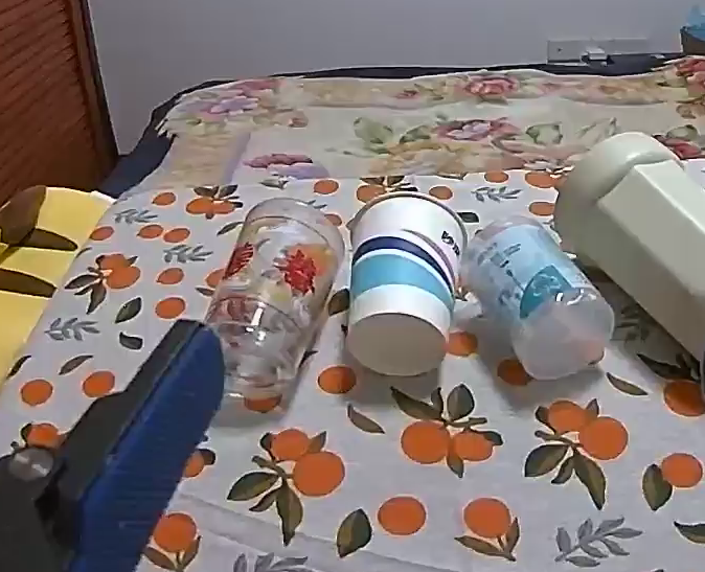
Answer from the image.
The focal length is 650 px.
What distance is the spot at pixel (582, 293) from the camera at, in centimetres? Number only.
30.5
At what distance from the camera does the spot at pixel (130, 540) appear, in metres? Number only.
0.084
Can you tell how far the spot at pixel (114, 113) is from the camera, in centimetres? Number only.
234.2
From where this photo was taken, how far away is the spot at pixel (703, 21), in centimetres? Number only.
181.7
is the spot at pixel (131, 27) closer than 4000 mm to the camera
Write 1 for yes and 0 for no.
1
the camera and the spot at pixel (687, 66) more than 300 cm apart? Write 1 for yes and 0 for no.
0
